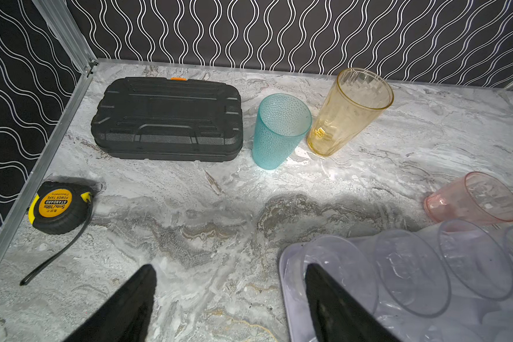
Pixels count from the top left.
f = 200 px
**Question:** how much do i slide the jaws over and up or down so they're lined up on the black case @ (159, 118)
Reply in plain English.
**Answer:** Slide 12.0 centimetres left and 0.6 centimetres up.

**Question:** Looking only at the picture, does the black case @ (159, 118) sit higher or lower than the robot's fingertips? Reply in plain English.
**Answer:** In the picture, the black case @ (159, 118) appears higher than the robot's fingertips.

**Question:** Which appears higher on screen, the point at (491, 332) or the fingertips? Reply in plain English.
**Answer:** The fingertips are higher in the image.

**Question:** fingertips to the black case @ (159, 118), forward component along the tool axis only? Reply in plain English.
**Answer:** I'd say 26.0 centimetres.

